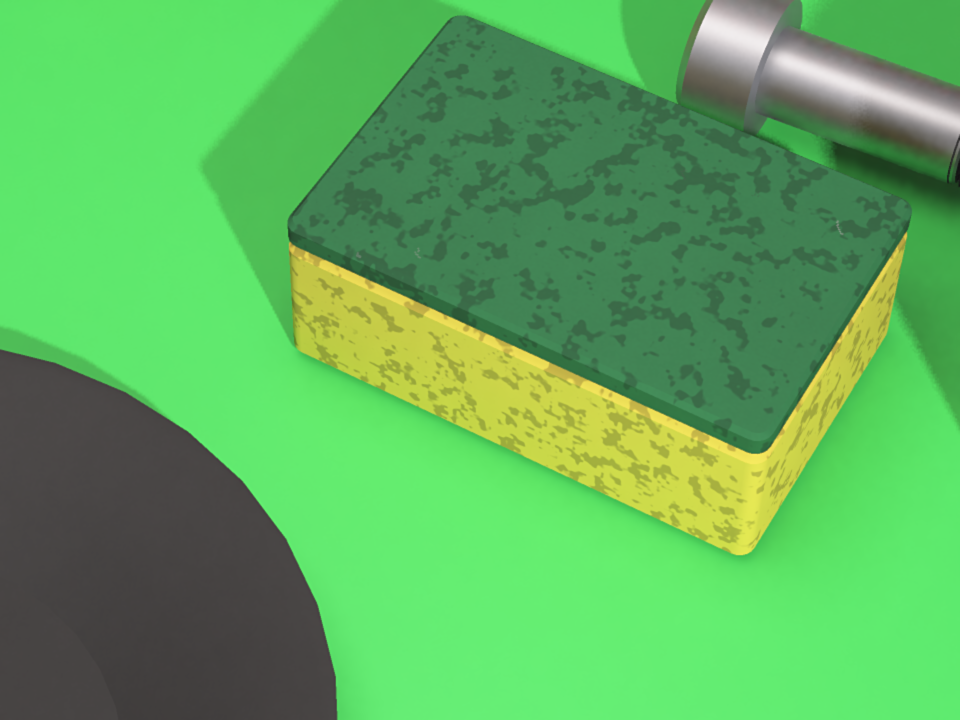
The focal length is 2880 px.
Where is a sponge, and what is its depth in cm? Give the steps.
Pixel: (597, 279)
Edges: (341, 153), (850, 391)
Size in the image = √((850 − 341)² + (391 − 153)²) = 562 px
Actual size ≈ 10.9 cm
Distance = focal length × actual size / size in the image = 2880 × 10.9 / 562 = 55.9 cm
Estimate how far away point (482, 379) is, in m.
0.54
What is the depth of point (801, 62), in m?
0.59
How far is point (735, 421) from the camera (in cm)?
51.4
